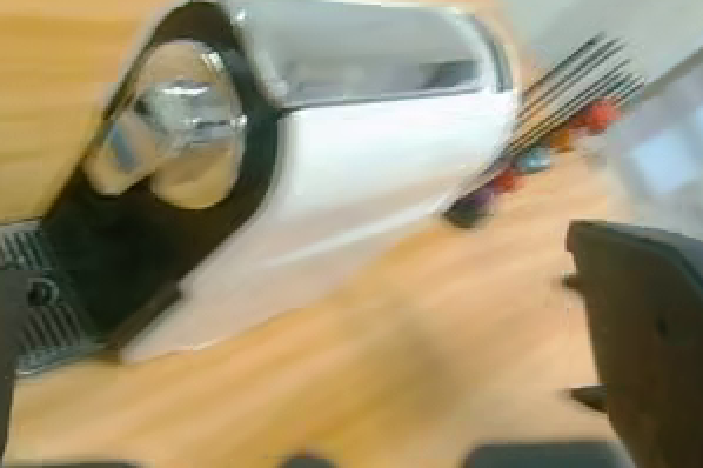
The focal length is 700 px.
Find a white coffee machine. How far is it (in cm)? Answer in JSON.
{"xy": [280, 130], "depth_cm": 25.4}
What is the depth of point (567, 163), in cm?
98.4
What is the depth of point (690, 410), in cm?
8.6
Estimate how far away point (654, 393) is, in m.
0.094
